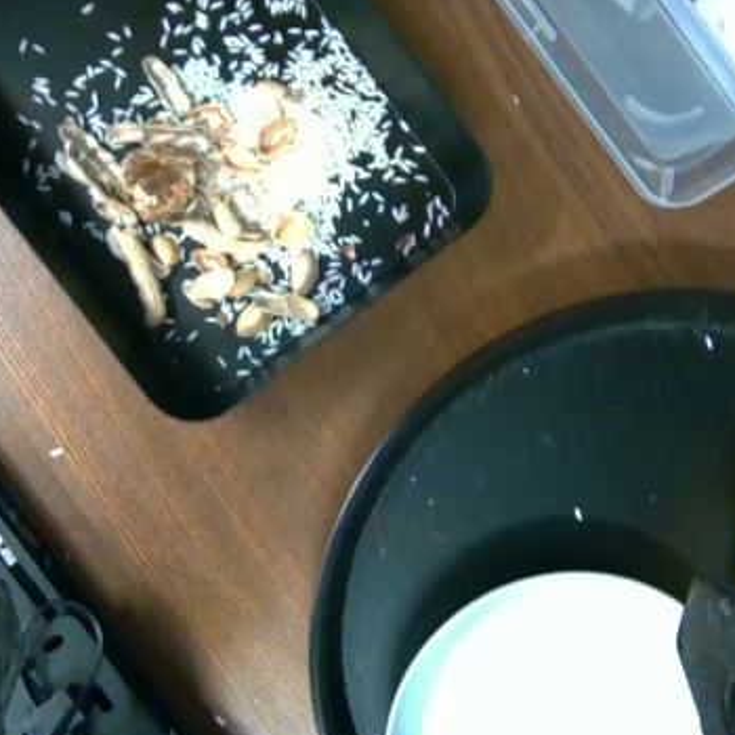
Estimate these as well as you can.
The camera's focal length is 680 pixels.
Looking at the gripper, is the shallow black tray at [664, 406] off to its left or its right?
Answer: Right
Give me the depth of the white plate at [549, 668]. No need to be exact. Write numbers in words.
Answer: Fourteen inches
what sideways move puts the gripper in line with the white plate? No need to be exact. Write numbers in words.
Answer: Right four inches
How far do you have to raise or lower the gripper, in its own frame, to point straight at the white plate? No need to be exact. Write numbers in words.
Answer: Down nine inches
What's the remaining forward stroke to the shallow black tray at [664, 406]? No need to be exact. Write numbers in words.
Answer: Nine inches
